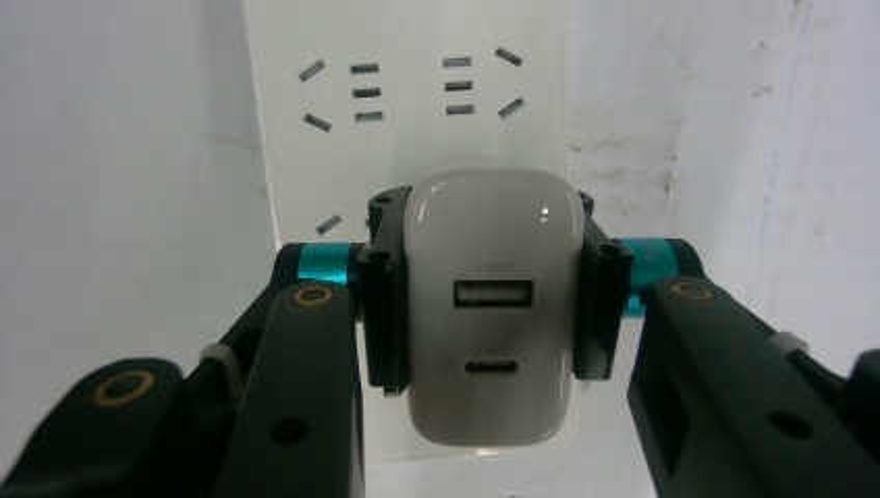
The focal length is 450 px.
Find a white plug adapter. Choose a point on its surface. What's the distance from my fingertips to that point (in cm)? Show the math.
Where the fingertips would meet: pixel (475, 274), depth ≈ 11.2 cm
White plug adapter: pixel (492, 231), depth ≈ 8.8 cm
Ahead = object depth - fingertip depth = 8.8 - 11.2 = -2.4 cm
Right of the fingertips ≈ 0.2 cm
Down from the fingertips ≈ -1.0 cm
Distance = sqrt(ahead^2 + right^2 + down^2) = sqrt((-2.4)^2 + 0.2^2 + (-1.0)^2) = 2.6 cm
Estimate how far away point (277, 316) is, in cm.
7.1
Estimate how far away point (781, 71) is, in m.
0.15
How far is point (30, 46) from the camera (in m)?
0.14
